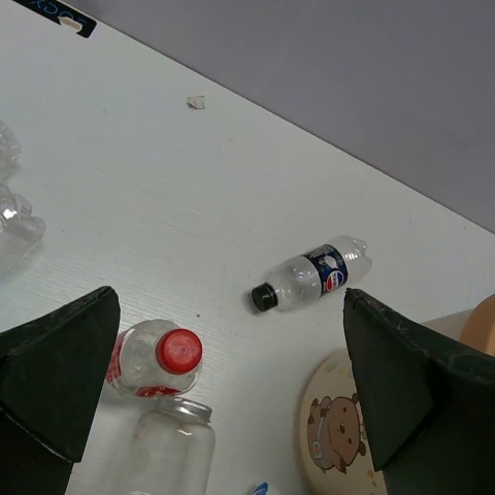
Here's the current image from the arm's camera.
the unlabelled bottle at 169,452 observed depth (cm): 33.8
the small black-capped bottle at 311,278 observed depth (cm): 46.5
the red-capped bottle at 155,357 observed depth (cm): 28.0
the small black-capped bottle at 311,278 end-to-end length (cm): 15.6
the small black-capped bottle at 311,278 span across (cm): 5.5
